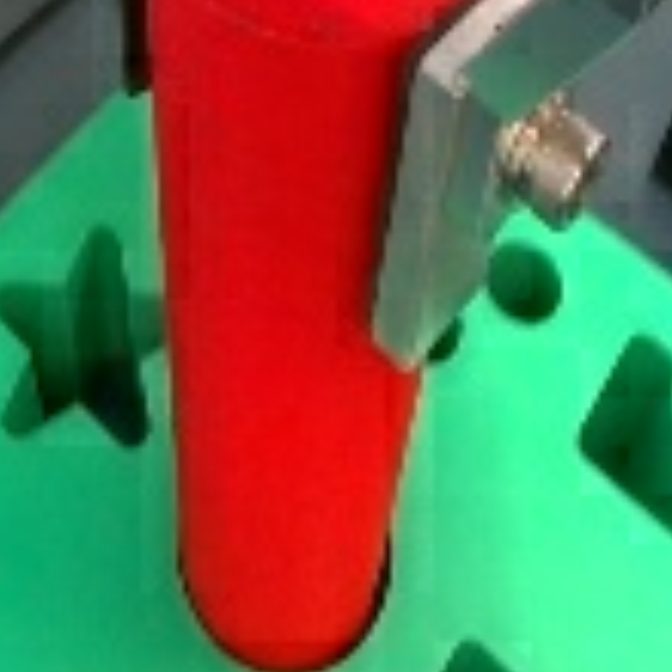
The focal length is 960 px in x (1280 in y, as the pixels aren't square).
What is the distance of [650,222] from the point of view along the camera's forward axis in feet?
1.184

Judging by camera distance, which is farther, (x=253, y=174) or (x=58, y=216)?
(x=58, y=216)

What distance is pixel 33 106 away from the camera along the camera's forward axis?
1.165 feet

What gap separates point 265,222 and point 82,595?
4.46 inches

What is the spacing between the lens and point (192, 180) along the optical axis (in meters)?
0.141

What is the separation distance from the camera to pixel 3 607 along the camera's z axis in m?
0.219

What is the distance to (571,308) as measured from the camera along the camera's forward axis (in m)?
0.275

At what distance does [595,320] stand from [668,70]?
0.157 meters

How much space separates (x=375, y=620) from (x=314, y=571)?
4.9 centimetres

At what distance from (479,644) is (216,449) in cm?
9.1

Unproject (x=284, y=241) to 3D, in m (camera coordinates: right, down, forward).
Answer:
(-0.008, -0.010, 0.141)

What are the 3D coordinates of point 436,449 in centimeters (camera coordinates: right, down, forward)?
(2.5, 2.2, 25.1)

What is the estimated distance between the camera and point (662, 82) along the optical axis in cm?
39.4

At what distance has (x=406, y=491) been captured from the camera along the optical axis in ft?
0.802

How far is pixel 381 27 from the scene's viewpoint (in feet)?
0.395

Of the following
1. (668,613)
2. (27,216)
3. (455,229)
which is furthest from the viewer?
(27,216)

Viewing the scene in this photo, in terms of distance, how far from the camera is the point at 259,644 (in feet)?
0.687

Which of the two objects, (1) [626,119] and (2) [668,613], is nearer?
(2) [668,613]

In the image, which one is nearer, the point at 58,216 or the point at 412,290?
the point at 412,290

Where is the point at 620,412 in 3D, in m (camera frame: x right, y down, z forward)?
(0.082, 0.017, 0.290)

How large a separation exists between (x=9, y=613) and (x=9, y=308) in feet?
0.237

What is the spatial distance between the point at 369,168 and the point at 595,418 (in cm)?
17.0

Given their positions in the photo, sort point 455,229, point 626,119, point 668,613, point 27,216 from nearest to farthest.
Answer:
point 455,229, point 668,613, point 27,216, point 626,119
